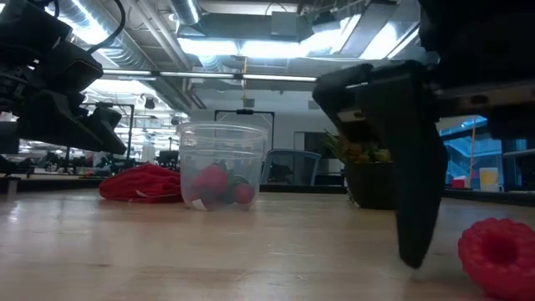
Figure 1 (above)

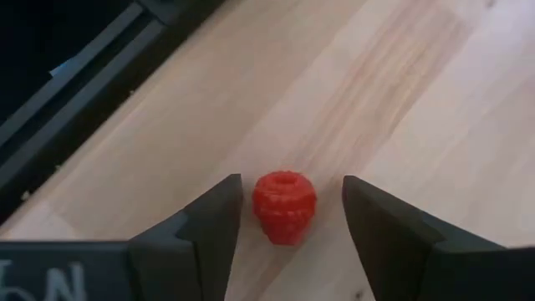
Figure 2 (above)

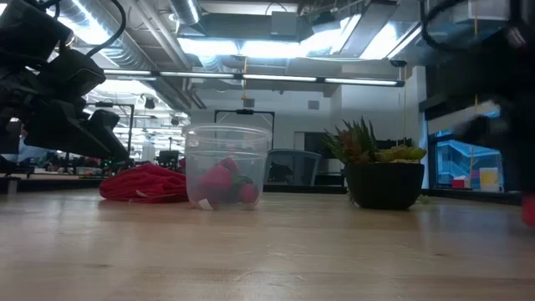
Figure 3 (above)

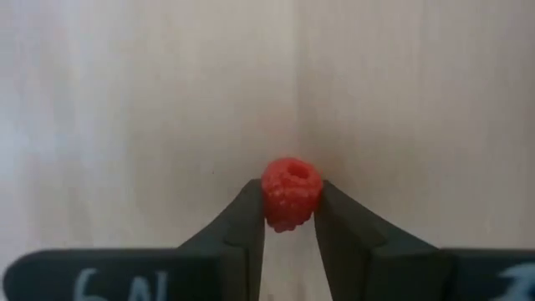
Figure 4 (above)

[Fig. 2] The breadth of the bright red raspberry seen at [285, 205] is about 2 centimetres.
